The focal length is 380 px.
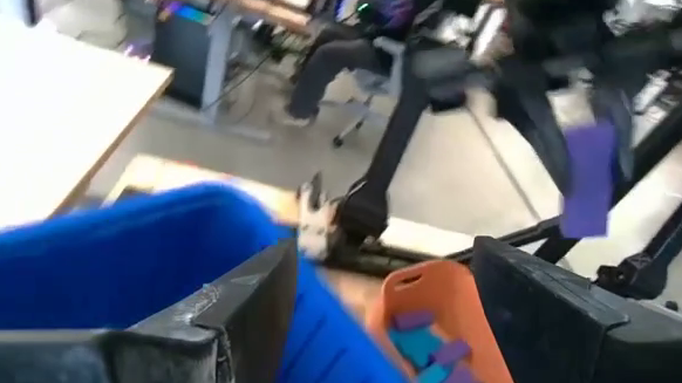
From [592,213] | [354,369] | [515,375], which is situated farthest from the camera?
[354,369]

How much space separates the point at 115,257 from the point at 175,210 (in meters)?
0.069

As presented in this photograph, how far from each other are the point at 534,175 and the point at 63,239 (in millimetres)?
3563

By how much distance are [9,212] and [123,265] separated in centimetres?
29.7

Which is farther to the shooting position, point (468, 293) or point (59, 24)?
point (59, 24)

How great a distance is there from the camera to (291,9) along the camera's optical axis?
191.3 cm

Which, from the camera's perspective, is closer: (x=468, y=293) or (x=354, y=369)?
(x=354, y=369)

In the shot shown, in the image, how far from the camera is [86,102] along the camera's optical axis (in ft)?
2.524

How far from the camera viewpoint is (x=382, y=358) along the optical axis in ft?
1.090

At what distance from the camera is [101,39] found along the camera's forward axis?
2575 millimetres

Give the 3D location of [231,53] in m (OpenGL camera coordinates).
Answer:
(-0.629, 0.797, -2.199)

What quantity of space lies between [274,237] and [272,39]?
9.833 feet

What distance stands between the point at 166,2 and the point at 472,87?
2.252 meters

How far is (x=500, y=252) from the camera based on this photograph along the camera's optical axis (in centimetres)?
9.2

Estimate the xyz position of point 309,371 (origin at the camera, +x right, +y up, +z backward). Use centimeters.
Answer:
(-3.2, -18.5, -39.1)

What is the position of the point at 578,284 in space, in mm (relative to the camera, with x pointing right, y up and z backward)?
(47, -18, -73)

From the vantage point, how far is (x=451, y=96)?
26.9 centimetres

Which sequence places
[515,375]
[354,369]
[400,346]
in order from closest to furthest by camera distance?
[515,375]
[354,369]
[400,346]

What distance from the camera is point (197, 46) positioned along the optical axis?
6.997 feet

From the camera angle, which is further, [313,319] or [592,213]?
[313,319]

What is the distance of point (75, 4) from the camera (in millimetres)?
2833

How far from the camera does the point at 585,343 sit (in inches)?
2.42

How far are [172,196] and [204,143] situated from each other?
1864mm
